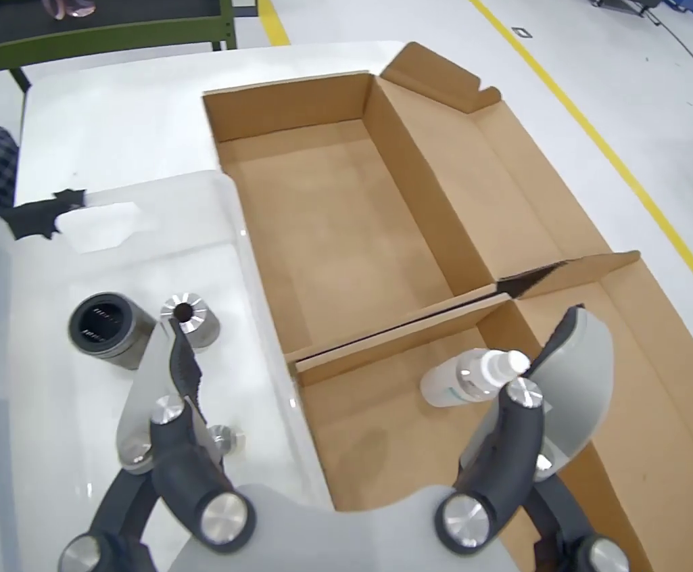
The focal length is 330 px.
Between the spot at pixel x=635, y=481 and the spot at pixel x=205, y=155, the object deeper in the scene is the spot at pixel x=205, y=155.
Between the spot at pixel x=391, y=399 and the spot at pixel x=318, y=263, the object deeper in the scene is the spot at pixel x=318, y=263.
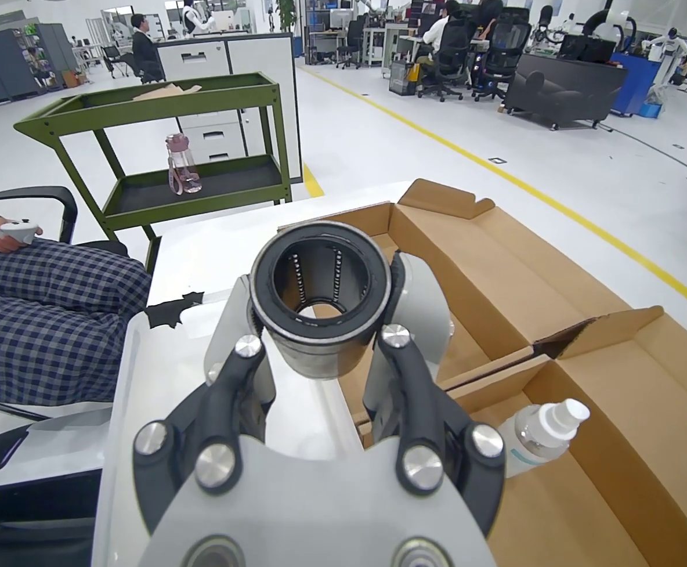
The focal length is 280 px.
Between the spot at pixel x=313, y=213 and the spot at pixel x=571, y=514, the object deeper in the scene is the spot at pixel x=313, y=213.
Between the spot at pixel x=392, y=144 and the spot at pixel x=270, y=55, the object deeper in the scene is the spot at pixel x=392, y=144.
